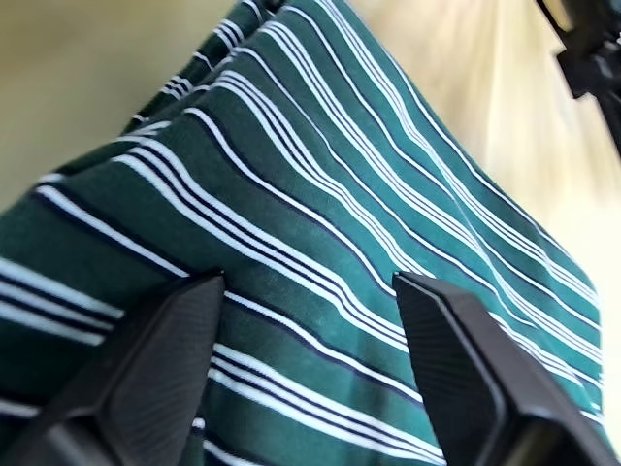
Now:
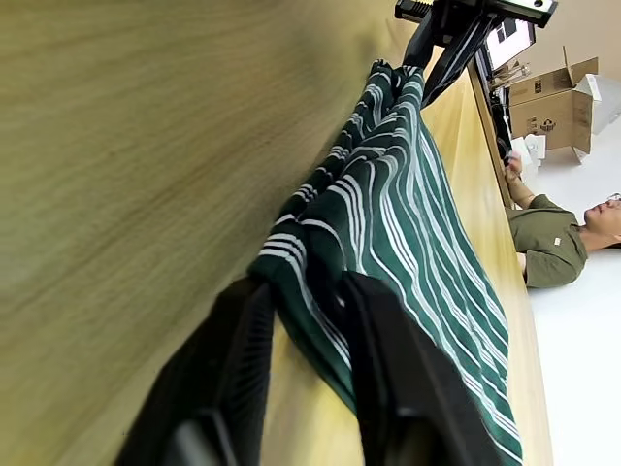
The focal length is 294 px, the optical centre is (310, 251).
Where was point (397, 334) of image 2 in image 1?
on the gripper
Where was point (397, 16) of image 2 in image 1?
out of view
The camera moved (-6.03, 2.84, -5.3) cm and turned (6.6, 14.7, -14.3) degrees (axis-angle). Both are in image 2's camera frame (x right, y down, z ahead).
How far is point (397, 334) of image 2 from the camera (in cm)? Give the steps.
In image 1: it moves with the camera, so can't triangulate
Depth ≈ 6.8 cm
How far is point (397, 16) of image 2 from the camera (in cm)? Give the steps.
In image 1: out of view, so can't triangulate
Depth ≈ 25.5 cm
